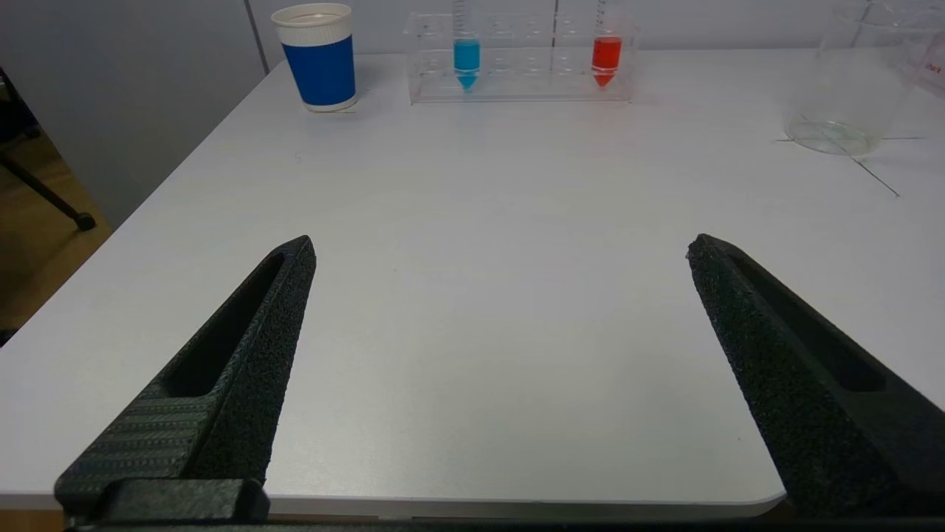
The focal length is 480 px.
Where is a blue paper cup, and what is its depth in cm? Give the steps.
Position in the image: (313, 24)
Opposite edges: (288, 59), (352, 55)
Apparent span = sqrt((352 - 288)**2 + (59 - 55)**2) = 64 px
Real span ~ 6.4 cm
Distance from the camera = focal length * real span / apparent span = 480 * 6.4 / 64 = 48.0 cm
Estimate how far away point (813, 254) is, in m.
0.318
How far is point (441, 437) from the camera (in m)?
0.226
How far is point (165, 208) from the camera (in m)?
0.383
